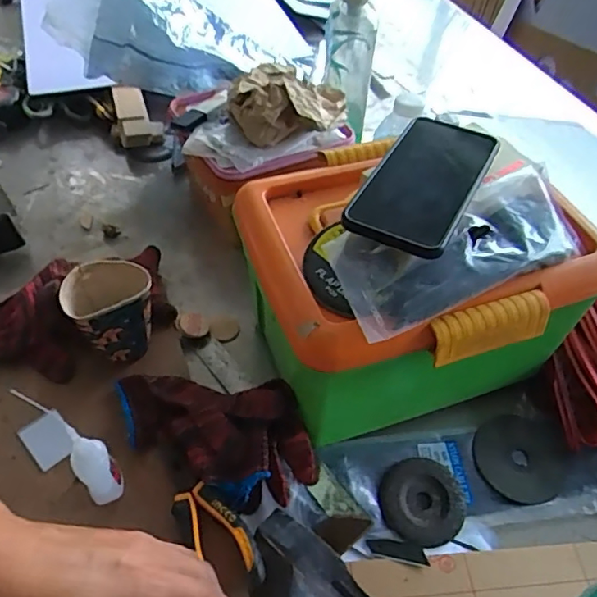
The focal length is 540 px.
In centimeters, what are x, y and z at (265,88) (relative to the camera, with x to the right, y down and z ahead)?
(-3.7, -23.6, 61.0)

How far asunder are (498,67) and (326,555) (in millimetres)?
992

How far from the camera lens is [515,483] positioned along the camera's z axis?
1.685 feet

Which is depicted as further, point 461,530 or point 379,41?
point 379,41

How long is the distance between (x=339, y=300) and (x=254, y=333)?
223mm

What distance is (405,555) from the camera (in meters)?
0.471

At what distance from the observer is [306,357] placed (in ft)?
1.284

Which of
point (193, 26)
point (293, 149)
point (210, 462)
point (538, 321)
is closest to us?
point (538, 321)

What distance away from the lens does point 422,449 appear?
20.83 inches

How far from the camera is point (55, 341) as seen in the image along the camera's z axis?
1.829 ft

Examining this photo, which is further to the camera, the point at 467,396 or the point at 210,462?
the point at 467,396

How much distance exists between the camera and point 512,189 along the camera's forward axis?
0.465 meters

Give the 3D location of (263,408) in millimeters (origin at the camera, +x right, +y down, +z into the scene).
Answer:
(-31, 97, 477)

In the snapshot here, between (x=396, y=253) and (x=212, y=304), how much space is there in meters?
0.284

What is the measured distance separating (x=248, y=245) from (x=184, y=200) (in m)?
0.314

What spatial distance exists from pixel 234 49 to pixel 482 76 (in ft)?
1.816

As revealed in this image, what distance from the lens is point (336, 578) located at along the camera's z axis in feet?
1.441

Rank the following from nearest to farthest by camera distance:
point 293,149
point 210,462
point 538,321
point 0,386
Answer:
point 538,321 < point 210,462 < point 0,386 < point 293,149

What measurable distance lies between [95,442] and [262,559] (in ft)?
0.546

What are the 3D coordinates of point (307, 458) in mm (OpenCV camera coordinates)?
(8, 143, 488)

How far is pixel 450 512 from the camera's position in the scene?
49.0cm

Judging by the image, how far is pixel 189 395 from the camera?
0.518 meters

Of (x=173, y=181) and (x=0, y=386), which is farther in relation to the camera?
(x=173, y=181)
